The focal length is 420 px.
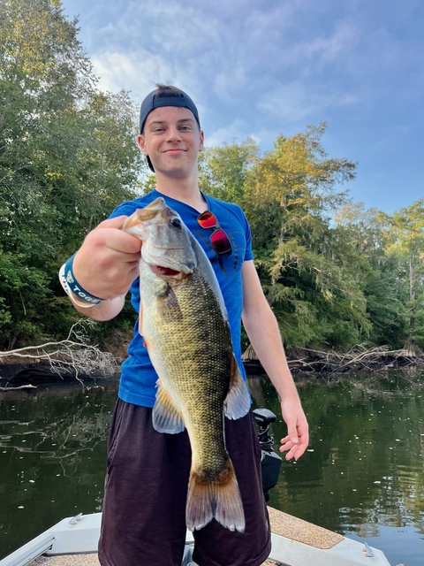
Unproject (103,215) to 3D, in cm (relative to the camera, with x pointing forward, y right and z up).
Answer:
(1784, -464, 290)

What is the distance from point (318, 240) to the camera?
73.6ft

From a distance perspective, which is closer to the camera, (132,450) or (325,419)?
(132,450)

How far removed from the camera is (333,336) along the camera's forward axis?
24203mm

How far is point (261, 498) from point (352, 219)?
34.7m

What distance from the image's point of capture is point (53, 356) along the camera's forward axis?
14.4 meters

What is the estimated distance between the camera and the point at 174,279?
1167 mm

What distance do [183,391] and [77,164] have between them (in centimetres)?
1535

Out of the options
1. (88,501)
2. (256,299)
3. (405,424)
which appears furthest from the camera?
(405,424)

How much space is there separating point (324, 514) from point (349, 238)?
789 inches

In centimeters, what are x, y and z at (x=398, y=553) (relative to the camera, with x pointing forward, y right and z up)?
(437, 196, -283)

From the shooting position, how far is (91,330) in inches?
666

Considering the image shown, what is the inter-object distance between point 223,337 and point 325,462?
22.6 feet

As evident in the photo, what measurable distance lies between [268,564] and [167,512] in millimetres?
1688

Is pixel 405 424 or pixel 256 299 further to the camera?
pixel 405 424

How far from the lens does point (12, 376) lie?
12.7 m

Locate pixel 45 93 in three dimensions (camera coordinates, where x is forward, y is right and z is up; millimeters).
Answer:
(14711, -5885, 6696)

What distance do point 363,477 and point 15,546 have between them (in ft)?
16.1

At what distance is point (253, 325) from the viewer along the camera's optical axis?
1766 mm

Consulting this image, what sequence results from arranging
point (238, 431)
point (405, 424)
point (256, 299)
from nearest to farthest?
1. point (238, 431)
2. point (256, 299)
3. point (405, 424)

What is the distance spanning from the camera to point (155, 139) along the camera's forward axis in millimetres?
1571

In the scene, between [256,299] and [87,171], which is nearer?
[256,299]

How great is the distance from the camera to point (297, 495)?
19.0ft
